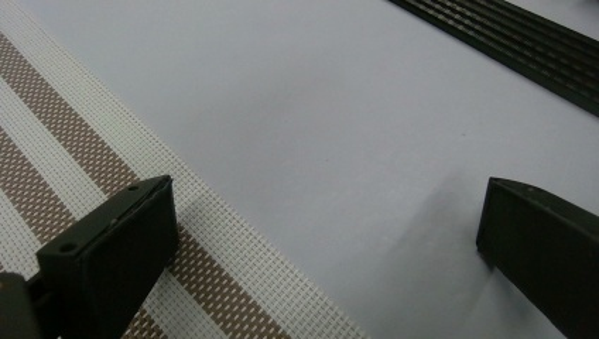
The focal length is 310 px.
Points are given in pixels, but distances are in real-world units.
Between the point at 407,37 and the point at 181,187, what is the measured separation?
0.367ft

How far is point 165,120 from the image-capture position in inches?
4.57

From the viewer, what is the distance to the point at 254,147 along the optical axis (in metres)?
0.110

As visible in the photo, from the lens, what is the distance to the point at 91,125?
0.379 ft

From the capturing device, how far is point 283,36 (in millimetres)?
135

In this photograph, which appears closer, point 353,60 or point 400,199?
point 400,199

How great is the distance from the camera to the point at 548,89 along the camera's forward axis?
0.120 metres

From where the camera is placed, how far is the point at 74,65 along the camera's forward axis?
5.08 inches

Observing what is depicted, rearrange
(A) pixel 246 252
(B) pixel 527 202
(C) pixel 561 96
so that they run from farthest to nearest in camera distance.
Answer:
(C) pixel 561 96, (A) pixel 246 252, (B) pixel 527 202

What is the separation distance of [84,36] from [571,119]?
204 millimetres

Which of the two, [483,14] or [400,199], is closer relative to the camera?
[400,199]

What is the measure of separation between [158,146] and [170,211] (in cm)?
3.9

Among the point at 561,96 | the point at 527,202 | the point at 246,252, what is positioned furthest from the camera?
the point at 561,96

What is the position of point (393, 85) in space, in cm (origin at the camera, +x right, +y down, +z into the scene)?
(3.7, -3.4, 12.2)

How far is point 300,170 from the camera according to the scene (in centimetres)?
10.6

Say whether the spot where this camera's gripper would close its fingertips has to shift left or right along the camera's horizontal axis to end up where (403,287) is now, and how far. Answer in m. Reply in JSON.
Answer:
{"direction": "right", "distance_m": 0.021}

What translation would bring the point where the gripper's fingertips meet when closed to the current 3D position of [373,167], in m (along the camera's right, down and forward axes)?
(0.016, -0.008, -0.007)

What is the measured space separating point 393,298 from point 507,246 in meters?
0.033

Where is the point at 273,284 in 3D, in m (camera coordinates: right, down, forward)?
(-0.008, 0.034, 0.090)

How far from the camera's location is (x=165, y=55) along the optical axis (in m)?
0.131

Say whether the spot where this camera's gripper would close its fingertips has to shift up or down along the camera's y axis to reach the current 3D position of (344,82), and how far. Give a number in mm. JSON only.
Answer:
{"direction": "up", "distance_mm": 42}

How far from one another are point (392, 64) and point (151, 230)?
0.108 metres

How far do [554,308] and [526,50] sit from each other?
0.349 ft

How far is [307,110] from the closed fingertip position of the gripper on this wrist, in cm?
3.1

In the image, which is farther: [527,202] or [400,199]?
[400,199]

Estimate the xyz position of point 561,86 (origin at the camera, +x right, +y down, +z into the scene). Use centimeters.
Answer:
(10.0, -3.2, 11.6)

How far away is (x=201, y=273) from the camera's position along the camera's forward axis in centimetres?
9.1
